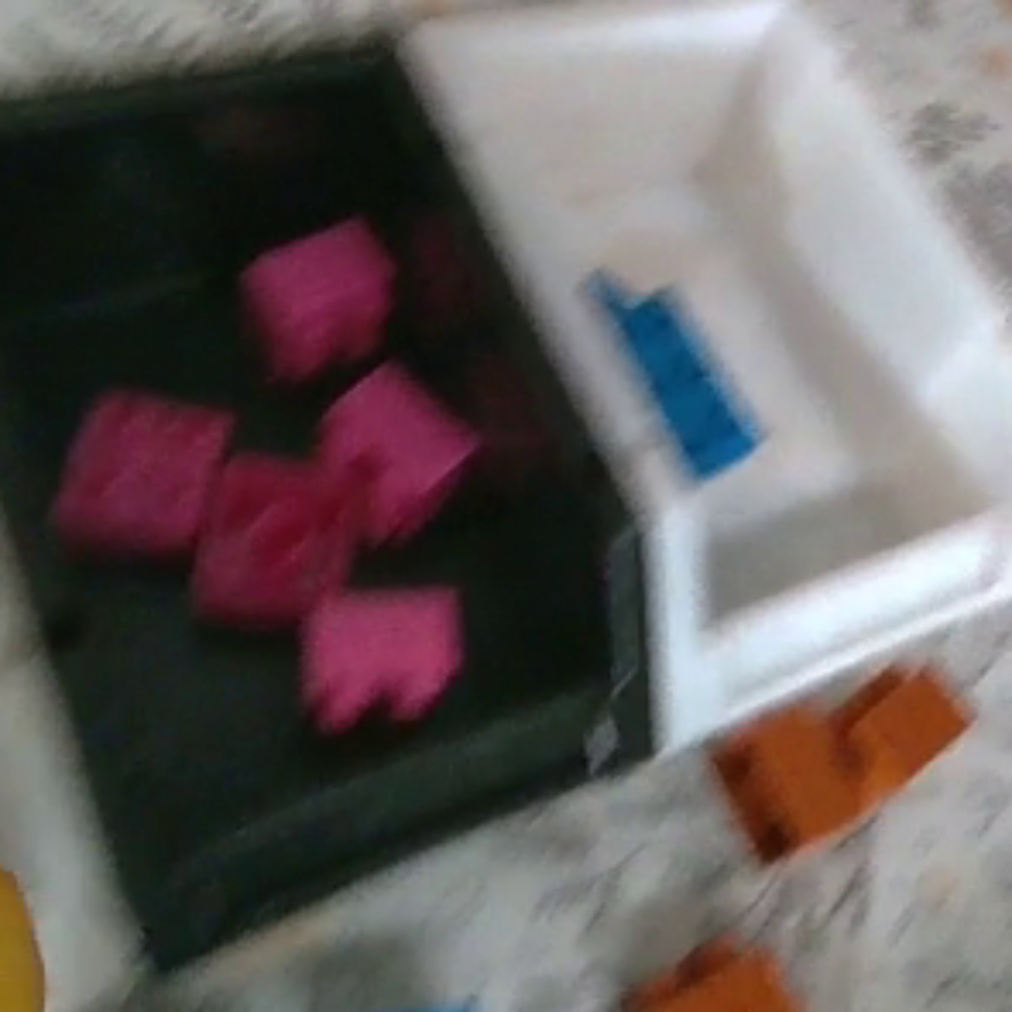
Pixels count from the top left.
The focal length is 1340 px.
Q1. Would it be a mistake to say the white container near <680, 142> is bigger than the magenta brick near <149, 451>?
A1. No

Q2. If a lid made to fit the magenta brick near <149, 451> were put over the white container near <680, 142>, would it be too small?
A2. Yes

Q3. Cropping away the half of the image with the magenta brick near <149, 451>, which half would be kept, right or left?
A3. Right

